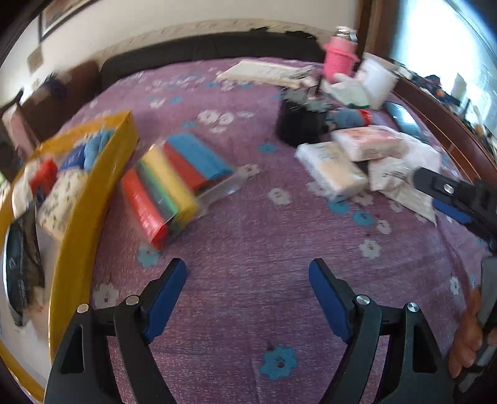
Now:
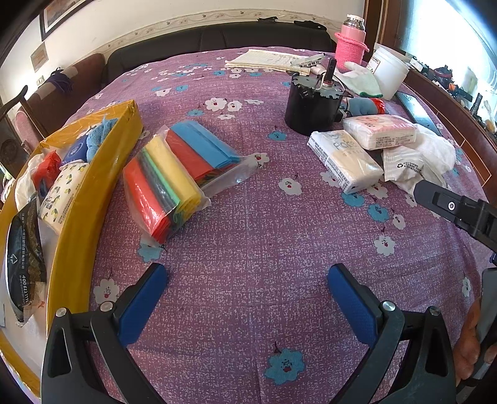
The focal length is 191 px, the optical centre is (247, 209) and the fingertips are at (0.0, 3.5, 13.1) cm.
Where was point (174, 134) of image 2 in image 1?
[170, 145]
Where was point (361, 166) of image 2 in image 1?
[346, 176]
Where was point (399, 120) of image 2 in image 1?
[385, 132]
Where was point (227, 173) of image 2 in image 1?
[221, 184]
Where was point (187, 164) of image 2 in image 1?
[183, 175]
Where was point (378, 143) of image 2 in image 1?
[364, 154]
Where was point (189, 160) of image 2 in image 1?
[185, 171]
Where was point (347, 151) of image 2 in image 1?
[334, 162]
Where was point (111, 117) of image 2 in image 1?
[108, 126]
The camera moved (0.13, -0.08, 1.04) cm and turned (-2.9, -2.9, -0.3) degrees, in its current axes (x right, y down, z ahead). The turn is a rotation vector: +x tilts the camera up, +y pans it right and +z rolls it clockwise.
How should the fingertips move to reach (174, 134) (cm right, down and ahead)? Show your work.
Match in image 1: (170, 145)
Lens distortion: too large to triangulate
Depth by eye: about 15.6 cm
Right of the camera: about -6.7 cm
Down from the camera: about -6.8 cm
From the fingertips = (right, down, depth) - fingertips = (-6.7, -6.8, 15.6) - (0.0, 3.5, 13.1) = (-6.7, -10.3, 2.5) cm
If I closed now, would that point be between the fingertips? no
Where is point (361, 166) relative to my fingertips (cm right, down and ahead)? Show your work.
Match in image 1: (346, 176)
Lens distortion: too large to triangulate
Depth by eye: about 13.6 cm
Right of the camera: about 9.4 cm
Down from the camera: about -3.5 cm
From the fingertips = (right, down, depth) - fingertips = (9.4, -3.5, 13.6) - (0.0, 3.5, 13.1) = (9.4, -7.0, 0.5) cm
If I closed now, would that point be between the fingertips? no
